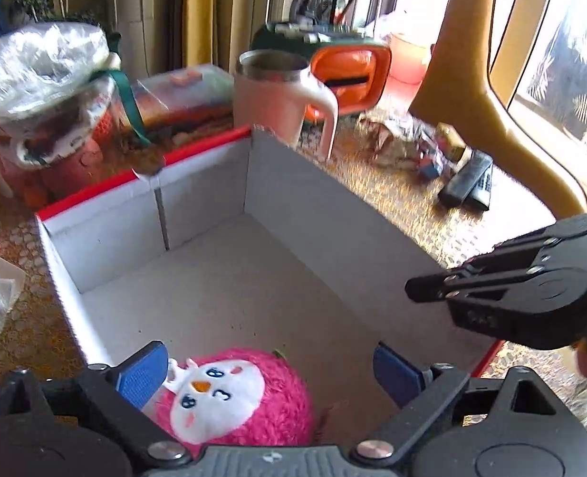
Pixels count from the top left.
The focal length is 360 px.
**Question:** Answer this for the image: pixel column 346, row 246 closer to the camera than pixel column 550, row 255?
A) Yes B) No
**Answer:** B

**Question:** is the camera less than 0.14 meters away from pixel column 470, row 384
A) No B) Yes
**Answer:** B

**Question:** What's the distance to pixel column 325, row 304 from the camera position?
A) 0.530 meters B) 0.319 meters
**Answer:** B

**Question:** Pixel column 444, row 205: more than 0.75 meters from the lens or not?
A) Yes B) No
**Answer:** B

**Question:** What's the depth of pixel column 332, row 81 in this frame?
A) 0.237 meters B) 0.986 meters C) 0.483 meters
**Answer:** C

**Question:** Camera distance of pixel column 105, row 296?
A) 0.288 meters B) 0.151 meters C) 0.079 meters D) 0.042 meters
**Answer:** A

